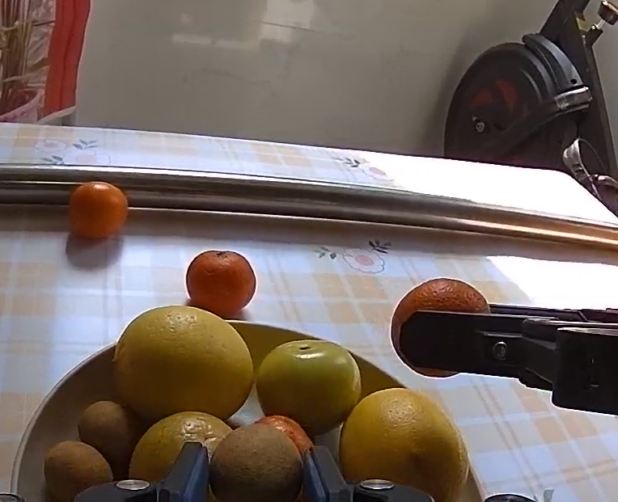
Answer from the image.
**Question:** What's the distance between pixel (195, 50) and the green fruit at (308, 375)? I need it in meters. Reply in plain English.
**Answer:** Between pixel (195, 50) and the green fruit at (308, 375), the distance is 1.31 m.

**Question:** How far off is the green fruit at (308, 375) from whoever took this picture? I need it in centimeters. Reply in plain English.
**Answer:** The depth of the green fruit at (308, 375) is 26 cm.

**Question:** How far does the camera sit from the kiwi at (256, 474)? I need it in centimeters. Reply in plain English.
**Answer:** The depth of the kiwi at (256, 474) is 14 cm.

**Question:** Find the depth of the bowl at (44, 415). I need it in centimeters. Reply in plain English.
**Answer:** In camera coordinates, the bowl at (44, 415) has a depth of 22 cm.

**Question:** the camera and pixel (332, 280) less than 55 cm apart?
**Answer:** Yes

